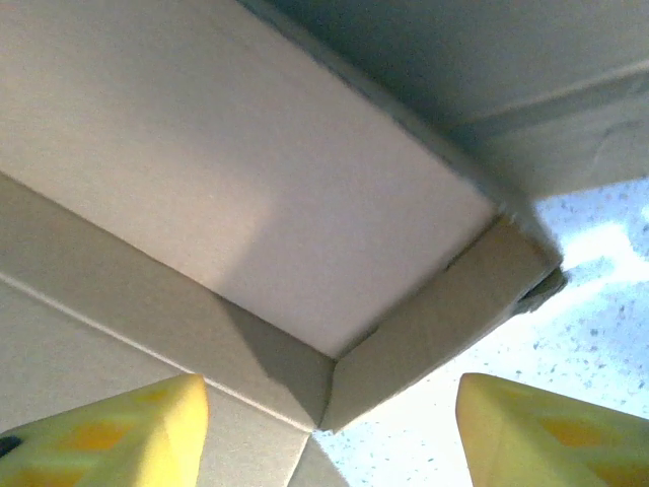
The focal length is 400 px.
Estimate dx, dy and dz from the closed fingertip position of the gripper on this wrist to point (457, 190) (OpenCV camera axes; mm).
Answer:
(63, -62, 100)

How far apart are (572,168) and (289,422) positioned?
20.3 centimetres

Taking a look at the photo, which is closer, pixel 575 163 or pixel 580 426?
pixel 580 426

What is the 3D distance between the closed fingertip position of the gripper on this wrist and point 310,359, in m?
0.175

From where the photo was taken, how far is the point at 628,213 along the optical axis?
0.578 feet

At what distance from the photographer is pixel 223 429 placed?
22.1cm

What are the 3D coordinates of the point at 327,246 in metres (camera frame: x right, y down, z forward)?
(0.001, -0.001, 0.220)

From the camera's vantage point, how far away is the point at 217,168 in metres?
0.208

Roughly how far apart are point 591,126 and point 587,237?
0.053 m

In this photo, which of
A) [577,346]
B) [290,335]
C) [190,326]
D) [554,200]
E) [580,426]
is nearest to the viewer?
[580,426]

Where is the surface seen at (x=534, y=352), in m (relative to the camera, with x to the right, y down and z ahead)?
(0.116, 0.058, 0.219)

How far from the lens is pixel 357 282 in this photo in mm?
233

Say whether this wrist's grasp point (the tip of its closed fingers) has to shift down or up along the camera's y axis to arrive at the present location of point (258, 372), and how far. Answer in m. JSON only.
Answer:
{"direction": "down", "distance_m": 0.042}

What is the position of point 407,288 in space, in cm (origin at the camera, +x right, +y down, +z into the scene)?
(4.6, 2.3, 22.8)

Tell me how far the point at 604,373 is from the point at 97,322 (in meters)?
0.273

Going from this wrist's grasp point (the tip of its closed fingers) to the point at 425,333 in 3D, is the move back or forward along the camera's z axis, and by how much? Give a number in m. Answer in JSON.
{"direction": "forward", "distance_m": 0.108}

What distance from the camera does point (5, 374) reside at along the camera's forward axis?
19.0cm

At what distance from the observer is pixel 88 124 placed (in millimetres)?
206

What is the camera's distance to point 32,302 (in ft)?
0.674

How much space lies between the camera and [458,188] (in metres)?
0.192

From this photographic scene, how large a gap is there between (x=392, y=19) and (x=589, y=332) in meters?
0.183

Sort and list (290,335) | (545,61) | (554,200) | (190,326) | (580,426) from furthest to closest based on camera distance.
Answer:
(290,335) → (190,326) → (554,200) → (545,61) → (580,426)

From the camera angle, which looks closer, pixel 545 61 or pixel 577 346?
pixel 545 61

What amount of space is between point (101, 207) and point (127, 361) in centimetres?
8.8

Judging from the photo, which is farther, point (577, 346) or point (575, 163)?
point (577, 346)

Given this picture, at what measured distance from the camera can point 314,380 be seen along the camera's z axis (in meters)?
0.257

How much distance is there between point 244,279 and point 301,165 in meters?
0.082
